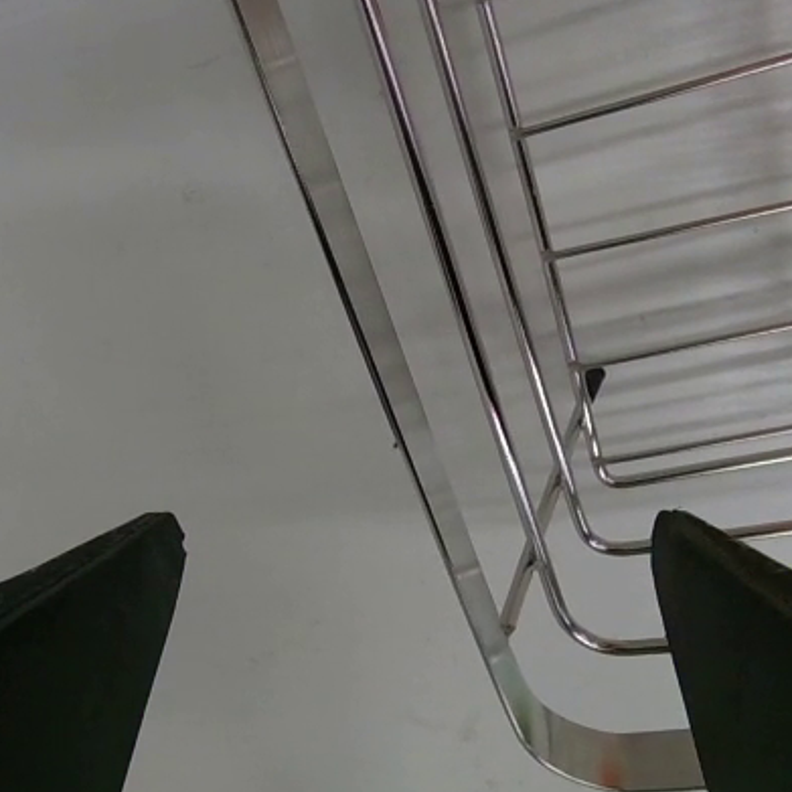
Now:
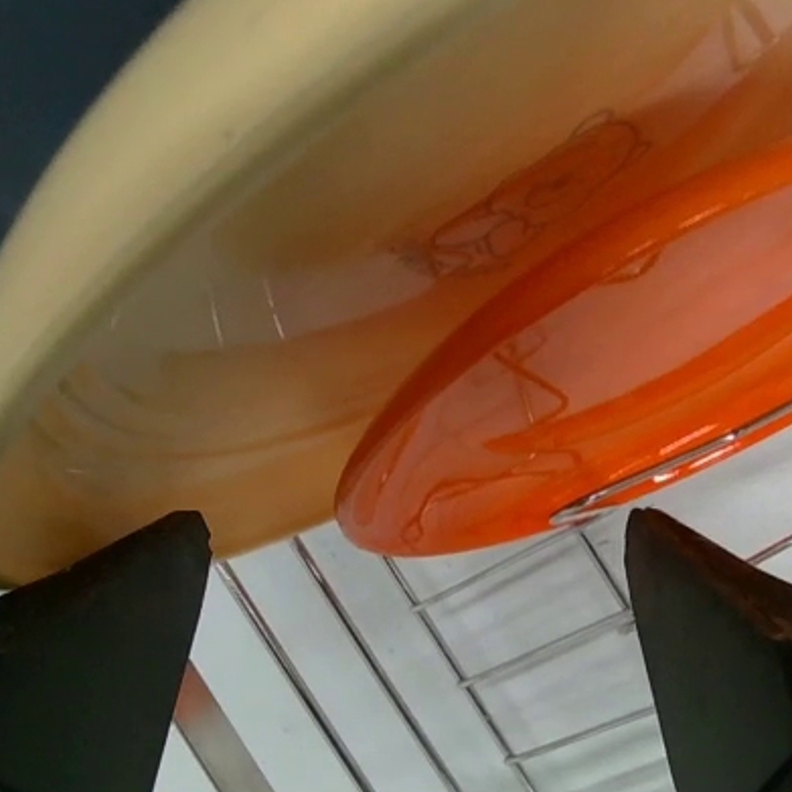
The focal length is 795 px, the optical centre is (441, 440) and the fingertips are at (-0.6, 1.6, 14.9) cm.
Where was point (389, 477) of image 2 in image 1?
out of view
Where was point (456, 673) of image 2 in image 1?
[506, 119]
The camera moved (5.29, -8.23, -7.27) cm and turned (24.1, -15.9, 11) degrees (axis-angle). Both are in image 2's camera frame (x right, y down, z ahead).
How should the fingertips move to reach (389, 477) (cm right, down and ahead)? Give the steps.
In image 1: out of view, so can't triangulate
Estimated depth ≈ 14.2 cm
Right of the camera = (x − centre x) × depth ÷ focal length = (389 − 441) × 14.2 ÷ 795 = -0.9 cm
Down from the camera = (y − centre y) × depth ÷ focal length = (477 − 440) × 14.2 ÷ 795 = 0.7 cm
From the fingertips = (right, down, depth) − fingertips = (-0.9, 0.7, 14.2) − (-0.6, 1.6, 14.9) = (-0.3, -0.9, -0.7) cm
Between the fingers? maybe
